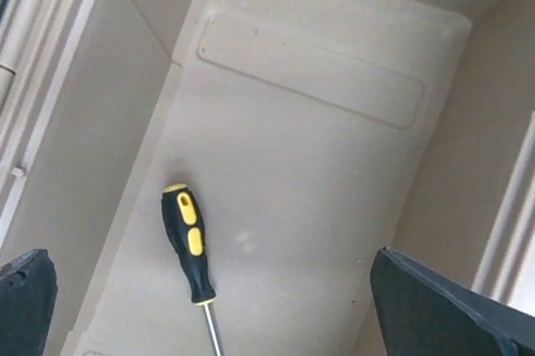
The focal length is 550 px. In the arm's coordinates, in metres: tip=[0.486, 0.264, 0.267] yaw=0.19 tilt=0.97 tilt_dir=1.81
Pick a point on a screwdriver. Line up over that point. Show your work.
Screwdriver: pixel (183, 217)
Where the gripper would land: (243, 249)
Error right in the picture ≈ -0.040 m
Error up in the picture ≈ 0.021 m
Picture right, in the arm's axes = (cos(yaw), sin(yaw)) = (cos(0.19), sin(0.19)) = (0.982, 0.189)
Picture up, in the arm's axes = (-sin(yaw), cos(yaw)) = (-0.189, 0.982)
Move = error right × picture right + error up × picture up = -0.040 × (0.982, 0.189) + 0.021 × (-0.189, 0.982) = (-0.043, 0.013) m
Goal = tip + move = (0.486, 0.264) + (-0.043, 0.013) = (0.443, 0.277) m
Length of the move = √((-0.043)² + 0.013²) = 0.045 m
Already lined up (within 0.02 m)? 0.045 ≥ 0.02, so no
